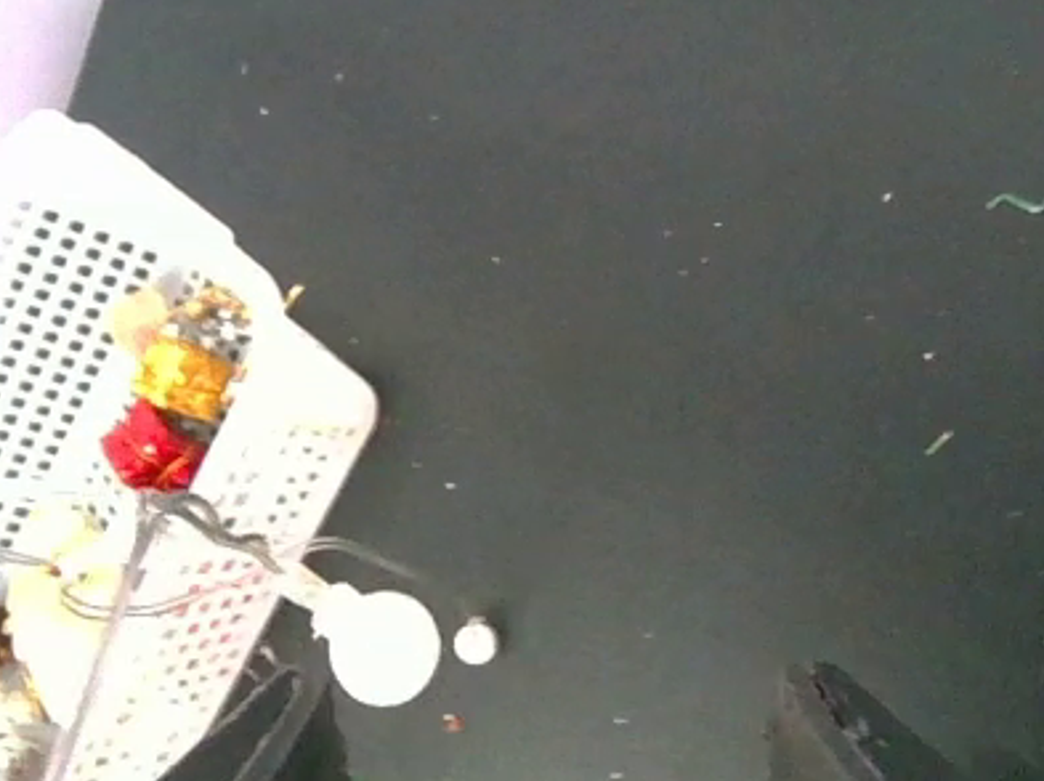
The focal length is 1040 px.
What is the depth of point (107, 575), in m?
0.533
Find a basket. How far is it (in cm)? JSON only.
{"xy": [75, 224], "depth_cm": 55.2}
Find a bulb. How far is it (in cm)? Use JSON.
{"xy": [383, 636], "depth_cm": 42.8}
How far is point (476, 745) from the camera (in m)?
0.408
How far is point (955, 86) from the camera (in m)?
0.356
